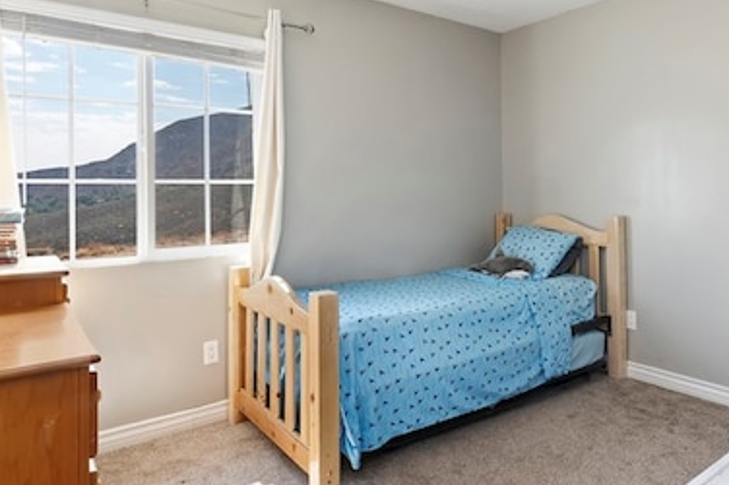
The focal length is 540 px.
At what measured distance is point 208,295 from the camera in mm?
3001

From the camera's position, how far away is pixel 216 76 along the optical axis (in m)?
3.00

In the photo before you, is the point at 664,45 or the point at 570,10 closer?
the point at 664,45

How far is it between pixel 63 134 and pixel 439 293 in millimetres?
1932

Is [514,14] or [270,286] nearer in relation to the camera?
[270,286]

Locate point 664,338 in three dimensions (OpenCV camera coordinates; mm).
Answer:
(1778, 575, 3008)

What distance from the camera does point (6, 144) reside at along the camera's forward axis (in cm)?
246

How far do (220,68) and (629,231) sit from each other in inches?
101

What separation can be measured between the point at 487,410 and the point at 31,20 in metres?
2.78

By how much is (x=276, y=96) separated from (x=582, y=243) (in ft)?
6.82

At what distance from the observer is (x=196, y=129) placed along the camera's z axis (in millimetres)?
2976

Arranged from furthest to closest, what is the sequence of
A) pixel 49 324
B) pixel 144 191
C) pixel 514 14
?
pixel 514 14 → pixel 144 191 → pixel 49 324

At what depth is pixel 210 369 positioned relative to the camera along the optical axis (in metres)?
3.03

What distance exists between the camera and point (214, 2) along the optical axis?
9.46ft

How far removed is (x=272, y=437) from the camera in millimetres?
2651

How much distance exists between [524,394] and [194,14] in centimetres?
270

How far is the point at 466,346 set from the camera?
261cm

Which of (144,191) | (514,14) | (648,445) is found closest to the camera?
(648,445)

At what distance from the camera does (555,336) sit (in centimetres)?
292

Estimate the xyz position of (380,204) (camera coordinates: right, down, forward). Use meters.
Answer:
(0.13, -0.25, 3.51)

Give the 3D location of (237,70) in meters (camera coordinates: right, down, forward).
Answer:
(-0.67, -0.95, 3.05)

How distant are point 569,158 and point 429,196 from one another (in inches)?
39.3
